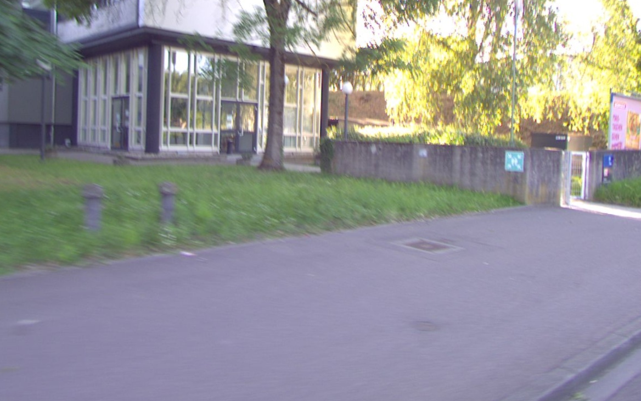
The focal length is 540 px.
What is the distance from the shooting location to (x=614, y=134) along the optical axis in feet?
72.9

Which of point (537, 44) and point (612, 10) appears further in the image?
point (612, 10)

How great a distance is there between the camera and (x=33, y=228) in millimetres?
5728

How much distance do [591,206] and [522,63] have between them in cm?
1203

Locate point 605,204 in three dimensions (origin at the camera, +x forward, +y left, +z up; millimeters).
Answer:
(13874, -6807, -51)

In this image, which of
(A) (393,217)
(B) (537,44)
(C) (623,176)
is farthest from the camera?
(B) (537,44)

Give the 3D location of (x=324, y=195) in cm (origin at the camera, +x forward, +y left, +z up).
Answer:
(896, -6, 8)

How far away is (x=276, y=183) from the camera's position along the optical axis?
11.1m

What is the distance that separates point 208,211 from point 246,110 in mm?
19593

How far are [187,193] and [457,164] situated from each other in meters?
7.45

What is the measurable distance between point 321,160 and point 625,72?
18.1 meters

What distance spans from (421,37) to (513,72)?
458 centimetres

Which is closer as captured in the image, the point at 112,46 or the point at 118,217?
the point at 118,217

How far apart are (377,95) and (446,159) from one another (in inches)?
1363

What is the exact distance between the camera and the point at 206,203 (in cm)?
764

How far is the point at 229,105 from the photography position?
27.0 metres

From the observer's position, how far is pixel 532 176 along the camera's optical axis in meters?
12.3

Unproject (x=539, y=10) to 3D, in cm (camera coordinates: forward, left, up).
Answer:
(2066, -818, 688)

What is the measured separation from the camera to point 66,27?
24423 mm

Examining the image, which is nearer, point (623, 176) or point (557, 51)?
point (623, 176)

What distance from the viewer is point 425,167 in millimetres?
14043

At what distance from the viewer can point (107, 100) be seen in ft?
78.5

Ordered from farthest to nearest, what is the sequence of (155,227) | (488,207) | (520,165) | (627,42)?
(627,42) > (520,165) > (488,207) > (155,227)
